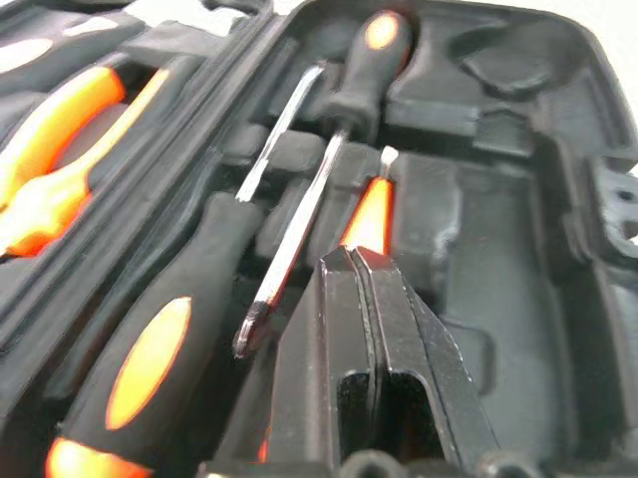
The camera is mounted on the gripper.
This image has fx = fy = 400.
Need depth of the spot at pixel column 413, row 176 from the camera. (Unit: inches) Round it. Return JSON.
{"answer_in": 5}

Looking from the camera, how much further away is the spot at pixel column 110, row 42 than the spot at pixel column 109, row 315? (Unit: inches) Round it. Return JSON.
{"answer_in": 3}

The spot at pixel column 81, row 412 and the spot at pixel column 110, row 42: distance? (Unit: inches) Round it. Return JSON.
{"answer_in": 6}

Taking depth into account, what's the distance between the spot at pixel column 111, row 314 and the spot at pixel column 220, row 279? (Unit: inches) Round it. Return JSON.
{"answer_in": 1}

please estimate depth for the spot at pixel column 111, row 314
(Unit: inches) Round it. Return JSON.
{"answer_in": 4}

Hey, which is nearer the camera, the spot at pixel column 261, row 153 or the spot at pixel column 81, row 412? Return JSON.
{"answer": "spot at pixel column 81, row 412"}

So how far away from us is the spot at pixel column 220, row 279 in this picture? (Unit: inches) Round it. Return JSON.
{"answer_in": 4}

